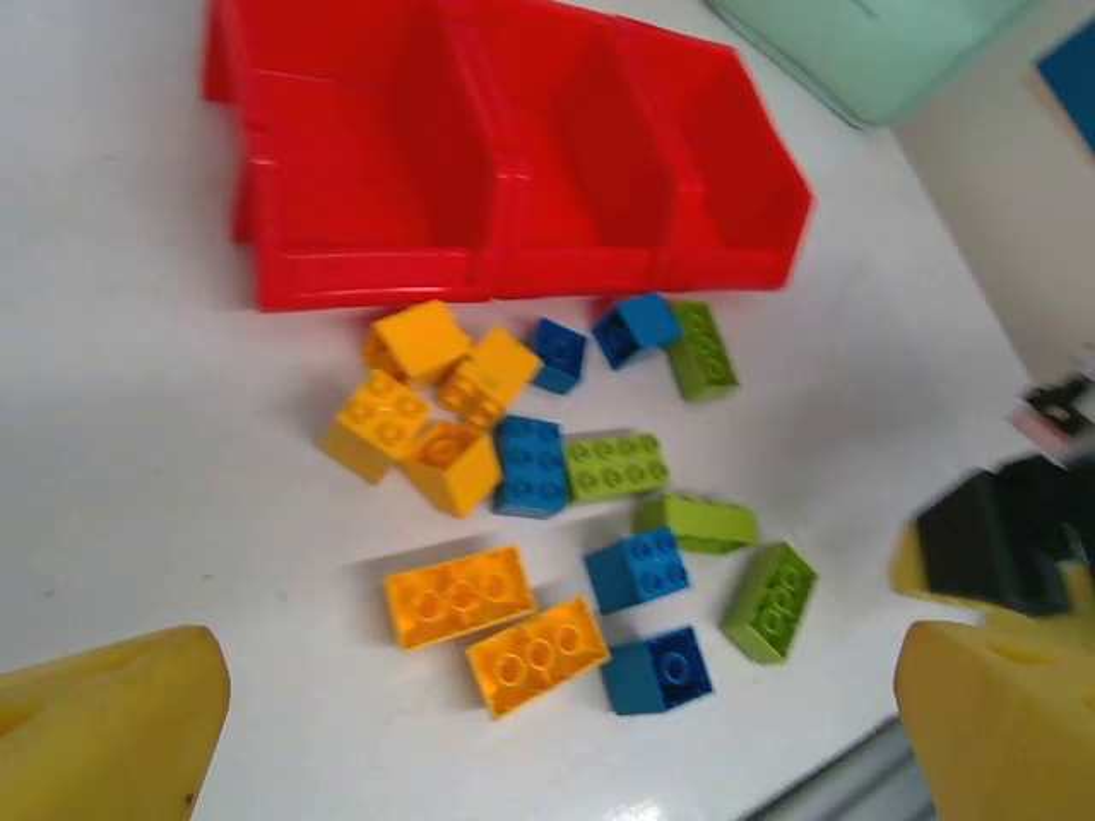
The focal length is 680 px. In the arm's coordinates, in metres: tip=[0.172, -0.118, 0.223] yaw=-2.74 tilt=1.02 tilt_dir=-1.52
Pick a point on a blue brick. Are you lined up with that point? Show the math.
Blue brick: pixel (640, 568)
Where the gripper would land if it went straight down: (298, 726)
Gap right in the picture ≈ 0.140 m
Gap up in the picture ≈ 0.069 m
Picture right, in the arm's axes = (cos(yaw), sin(yaw)) = (cos(-2.74), sin(-2.74)) = (-0.920, -0.391)
Picture up, in the arm's axes = (-sin(yaw), cos(yaw)) = (0.391, -0.920)
Move = gap right × picture right + gap up × picture up = 0.140 × (-0.920, -0.391) + 0.069 × (0.391, -0.920) = (-0.102, -0.118) m
Goal = tip + move = (0.172, -0.118) + (-0.102, -0.118) = (0.070, -0.236) m
Length of the move = √((-0.102)² + (-0.118)²) = 0.156 m
Lined up (within 0.02 m)? 0.156 ≥ 0.02, so no
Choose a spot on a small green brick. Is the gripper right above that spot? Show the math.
Small green brick: pixel (702, 363)
Where the gripper would land if it went straight down: (298, 726)
Gap right in the picture ≈ 0.209 m
Gap up in the picture ≈ 0.210 m
Picture right, in the arm's axes = (cos(yaw), sin(yaw)) = (cos(-2.74), sin(-2.74)) = (-0.920, -0.391)
Picture up, in the arm's axes = (-sin(yaw), cos(yaw)) = (0.391, -0.920)
Move = gap right × picture right + gap up × picture up = 0.209 × (-0.920, -0.391) + 0.210 × (0.391, -0.920) = (-0.110, -0.275) m
Goal = tip + move = (0.172, -0.118) + (-0.110, -0.275) = (0.062, -0.393) m
Length of the move = √((-0.110)² + (-0.275)²) = 0.296 m
Lined up (within 0.02 m)? 0.296 ≥ 0.02, so no
